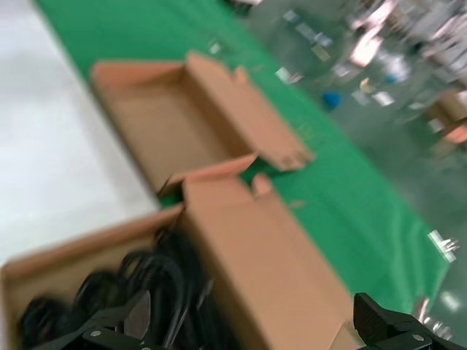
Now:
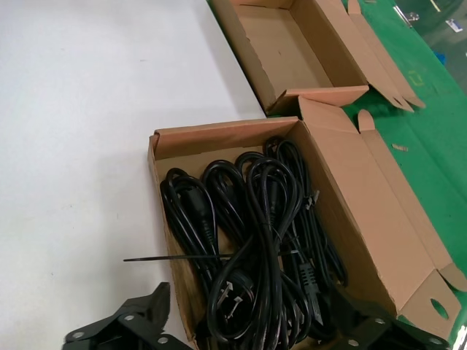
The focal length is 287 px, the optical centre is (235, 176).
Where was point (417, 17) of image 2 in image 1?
[301, 75]
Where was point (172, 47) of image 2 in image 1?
[43, 144]
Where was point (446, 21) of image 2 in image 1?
[334, 67]
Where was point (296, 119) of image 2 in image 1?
[180, 210]
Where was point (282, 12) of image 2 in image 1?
[170, 89]
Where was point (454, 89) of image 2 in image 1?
[340, 137]
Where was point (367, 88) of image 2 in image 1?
[255, 156]
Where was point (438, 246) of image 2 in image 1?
[345, 297]
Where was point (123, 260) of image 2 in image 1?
out of view
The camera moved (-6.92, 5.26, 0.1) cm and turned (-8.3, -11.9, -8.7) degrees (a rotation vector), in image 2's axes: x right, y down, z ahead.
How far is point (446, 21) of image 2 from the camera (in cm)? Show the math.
Same point in image 1: (334, 67)
Lens distortion: small
Without the rotation = (334, 67) rotated by (8.3, 11.9, 8.7) degrees = (440, 25)
Parallax in x = 440 - 446 = -6 px, too small to triangulate
Depth ≈ 275.8 cm
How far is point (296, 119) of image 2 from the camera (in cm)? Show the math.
Same point in image 1: (180, 210)
Lens distortion: small
Without the rotation = (180, 210) rotated by (8.3, 11.9, 8.7) degrees = (239, 164)
Parallax in x = 239 - 296 = -57 px
Pixels from centre = 239 - 235 = 4 px
Depth = (focal length × move right - pixels from centre × move ahead) / parallax = (287 × (-6.92) - 4 × 0.1) / (-57) = (-1986.04 - 0.4) / (-57) = -1986.44 / (-57) = 34.8 cm
